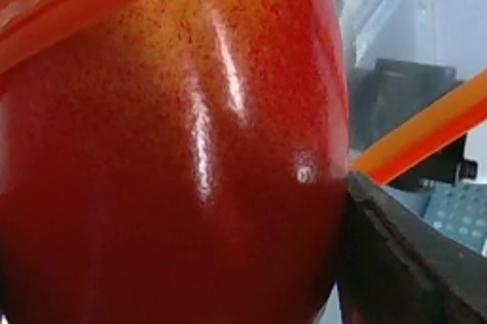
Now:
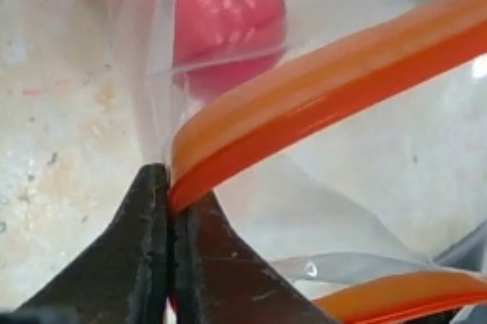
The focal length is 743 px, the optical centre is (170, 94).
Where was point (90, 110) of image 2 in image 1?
out of view
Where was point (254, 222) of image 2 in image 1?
hidden
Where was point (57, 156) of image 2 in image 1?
out of view
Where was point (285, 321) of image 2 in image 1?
on the gripper
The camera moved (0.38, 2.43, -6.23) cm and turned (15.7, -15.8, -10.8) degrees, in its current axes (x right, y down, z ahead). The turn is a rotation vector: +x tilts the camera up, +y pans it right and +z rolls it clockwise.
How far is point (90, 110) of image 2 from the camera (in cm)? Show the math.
Match in image 1: out of view, so can't triangulate
Depth by eye ≈ 37.4 cm
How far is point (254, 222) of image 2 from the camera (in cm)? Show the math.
Match in image 1: hidden, so can't triangulate
Depth by eye ≈ 42.8 cm
